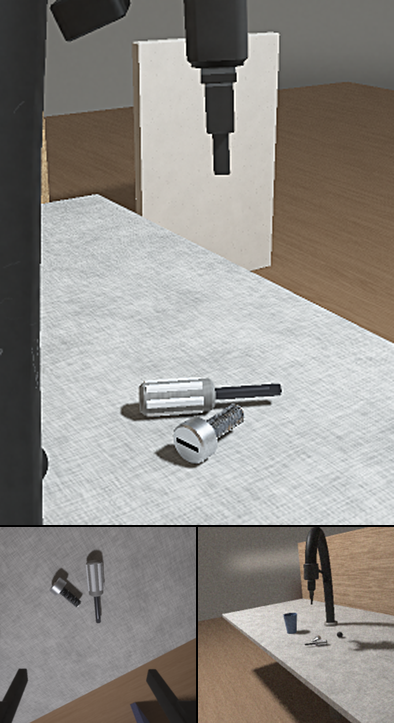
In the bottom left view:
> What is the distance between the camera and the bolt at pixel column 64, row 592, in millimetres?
274 millimetres
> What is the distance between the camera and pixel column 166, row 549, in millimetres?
292 millimetres
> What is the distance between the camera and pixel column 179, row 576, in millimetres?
317 millimetres
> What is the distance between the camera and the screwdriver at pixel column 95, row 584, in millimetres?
272 millimetres
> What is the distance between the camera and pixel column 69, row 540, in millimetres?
261 millimetres
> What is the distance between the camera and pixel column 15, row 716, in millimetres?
411 millimetres
